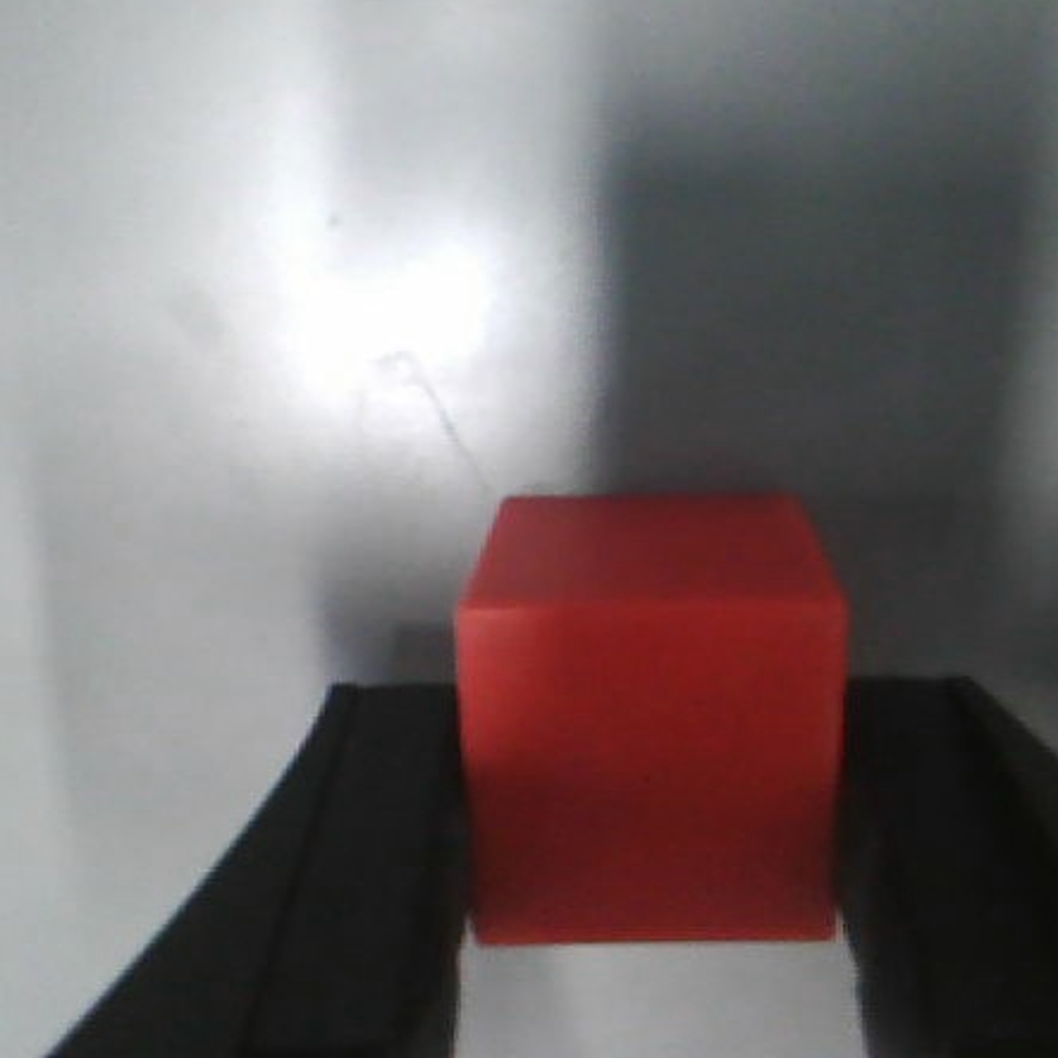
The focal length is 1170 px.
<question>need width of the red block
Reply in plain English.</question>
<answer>Somewhere near 3.5 cm.</answer>
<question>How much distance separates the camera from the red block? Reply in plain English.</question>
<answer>About 10.7 cm.</answer>
